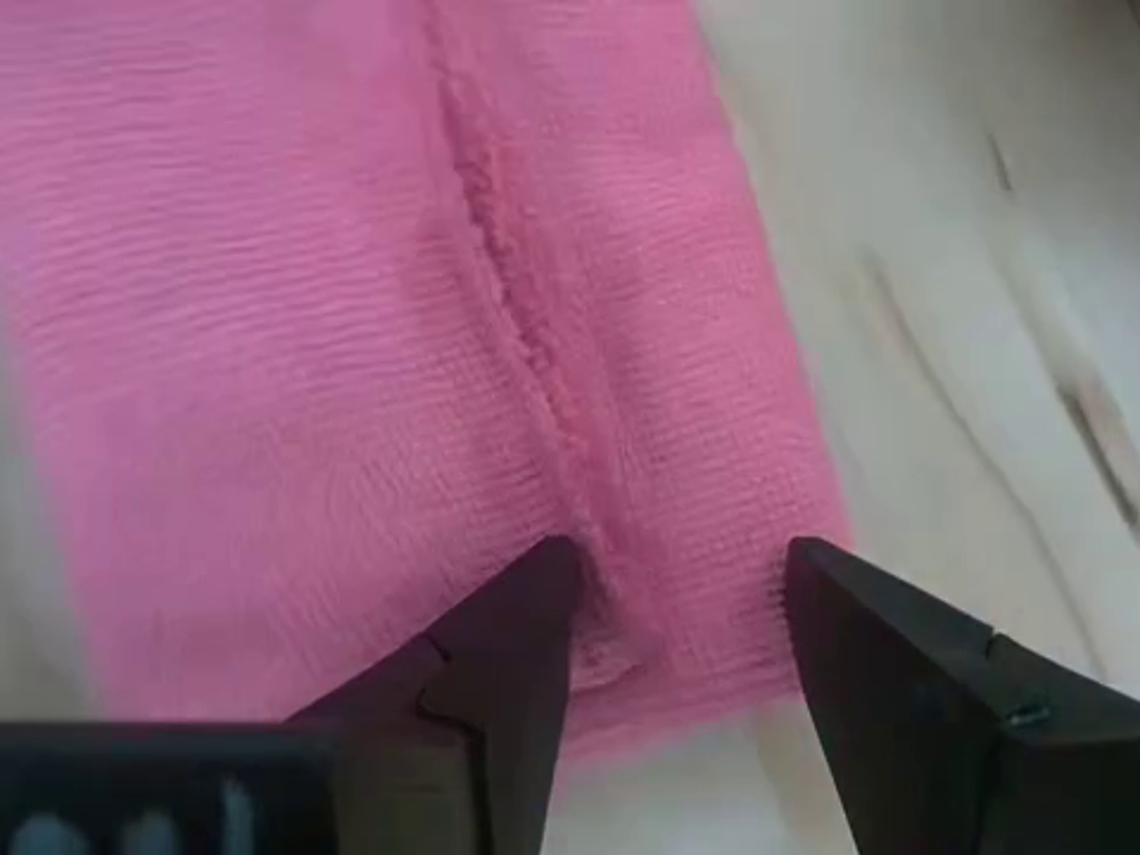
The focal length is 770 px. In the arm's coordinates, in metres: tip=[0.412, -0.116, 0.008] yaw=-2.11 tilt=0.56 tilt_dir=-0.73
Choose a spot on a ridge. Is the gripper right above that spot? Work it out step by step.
Ridge: at (516, 333)
Where the gripper would land: (670, 564)
Error right in the image ≈ -0.025 m
Error up in the image ≈ 0.035 m
Image right, in the arm's axes = (cos(yaw), sin(yaw)) = (cos(-2.11), sin(-2.11)) = (-0.513, -0.858)
Image up, in the arm's axes = (-sin(yaw), cos(yaw)) = (0.858, -0.513)
Move = error right × image right + error up × image up = -0.025 × (-0.513, -0.858) + 0.035 × (0.858, -0.513) = (0.043, 0.003) m
Goal = tip + move = (0.412, -0.116) + (0.043, 0.003) = (0.455, -0.113) m
Length of the move = √(0.043² + 0.003²) = 0.043 m
Lined up (within 0.02 m)? 0.043 ≥ 0.02, so no
